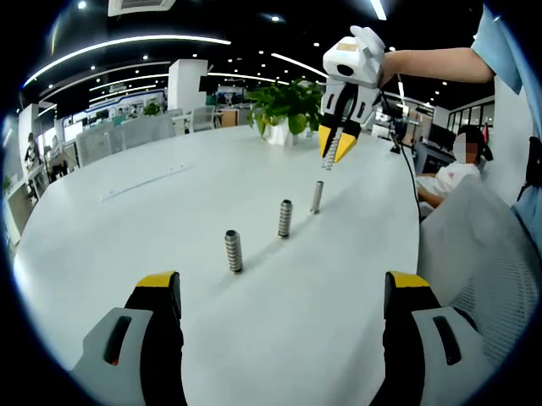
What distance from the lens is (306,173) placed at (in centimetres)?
47.8

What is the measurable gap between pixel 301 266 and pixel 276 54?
589.7 cm

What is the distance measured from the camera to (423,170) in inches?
83.84

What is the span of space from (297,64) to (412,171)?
5.951m

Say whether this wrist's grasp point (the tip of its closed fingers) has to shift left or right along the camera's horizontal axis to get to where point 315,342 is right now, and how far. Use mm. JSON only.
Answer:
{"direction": "right", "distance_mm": 32}

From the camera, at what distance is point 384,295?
16.5 centimetres

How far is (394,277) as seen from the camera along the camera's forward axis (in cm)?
8.6

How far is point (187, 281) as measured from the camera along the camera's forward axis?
0.173m

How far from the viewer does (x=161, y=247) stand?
0.689ft

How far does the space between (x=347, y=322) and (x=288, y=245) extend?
0.131m

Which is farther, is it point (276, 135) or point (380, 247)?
point (276, 135)

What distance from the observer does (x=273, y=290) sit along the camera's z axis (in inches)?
7.00

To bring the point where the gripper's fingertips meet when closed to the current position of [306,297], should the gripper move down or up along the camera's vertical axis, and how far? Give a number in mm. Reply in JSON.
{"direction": "down", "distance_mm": 49}

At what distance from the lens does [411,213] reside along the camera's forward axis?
0.330m

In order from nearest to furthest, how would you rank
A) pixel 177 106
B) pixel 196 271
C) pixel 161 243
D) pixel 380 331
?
pixel 380 331 < pixel 196 271 < pixel 161 243 < pixel 177 106

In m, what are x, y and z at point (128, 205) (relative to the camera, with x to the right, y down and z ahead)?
(-0.316, 0.017, 0.282)

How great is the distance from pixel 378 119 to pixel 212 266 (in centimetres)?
587.2

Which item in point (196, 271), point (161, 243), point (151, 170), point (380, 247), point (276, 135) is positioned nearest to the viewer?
point (196, 271)

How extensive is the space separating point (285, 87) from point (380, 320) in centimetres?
74.1

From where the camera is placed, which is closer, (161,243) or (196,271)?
(196,271)

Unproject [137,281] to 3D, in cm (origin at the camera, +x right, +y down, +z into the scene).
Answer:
(-17.3, 10.3, 15.3)

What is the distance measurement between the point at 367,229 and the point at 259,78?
22.581 feet

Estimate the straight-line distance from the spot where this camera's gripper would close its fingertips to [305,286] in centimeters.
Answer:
8.5

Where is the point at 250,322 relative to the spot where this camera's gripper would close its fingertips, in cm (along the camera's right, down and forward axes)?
(-3.0, 6.2, 2.6)

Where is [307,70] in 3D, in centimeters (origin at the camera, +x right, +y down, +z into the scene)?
(104.9, -444.0, 504.3)

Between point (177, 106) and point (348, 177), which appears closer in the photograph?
point (348, 177)

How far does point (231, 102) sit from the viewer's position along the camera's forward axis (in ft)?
17.596
